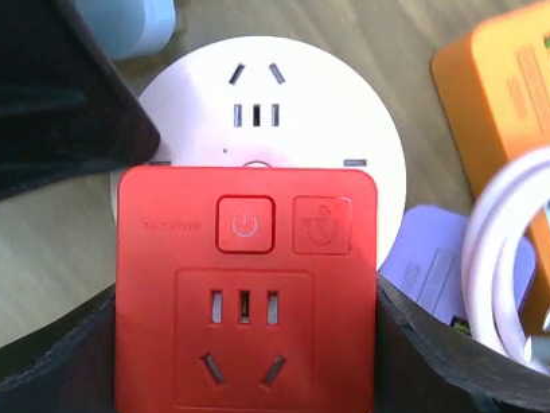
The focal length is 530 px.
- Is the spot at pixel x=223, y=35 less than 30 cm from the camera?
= yes
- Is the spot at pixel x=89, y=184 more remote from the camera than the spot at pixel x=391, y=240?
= yes
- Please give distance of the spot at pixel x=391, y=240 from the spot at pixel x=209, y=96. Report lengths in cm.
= 7.7
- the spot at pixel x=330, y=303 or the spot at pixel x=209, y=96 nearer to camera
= spot at pixel x=330, y=303
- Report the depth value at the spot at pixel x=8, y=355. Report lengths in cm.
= 9.2
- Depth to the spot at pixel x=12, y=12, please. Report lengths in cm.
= 10.4
